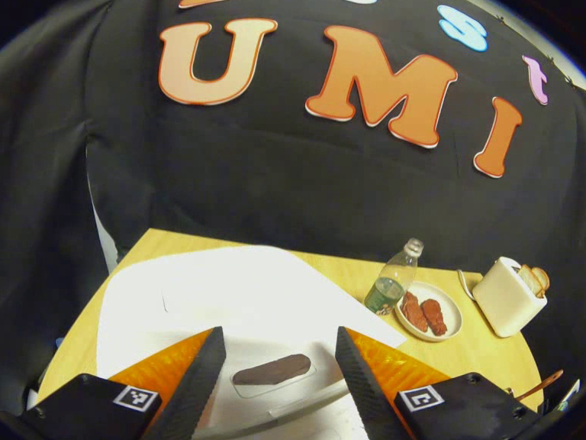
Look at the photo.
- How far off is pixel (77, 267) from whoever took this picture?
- The camera is separated from pixel (77, 267) by 24.4 inches.
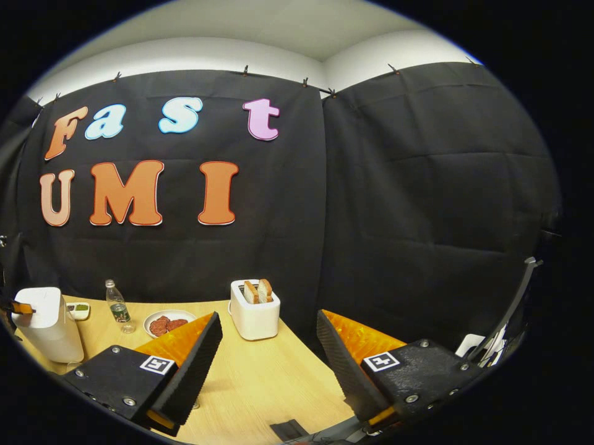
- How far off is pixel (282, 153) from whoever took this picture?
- The camera is separated from pixel (282, 153) by 35.9 inches.
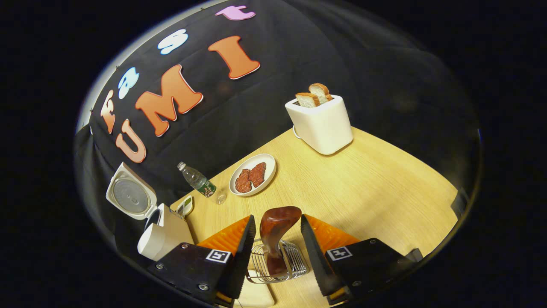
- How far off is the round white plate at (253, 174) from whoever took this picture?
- The camera is separated from the round white plate at (253, 174) by 18.7 inches.
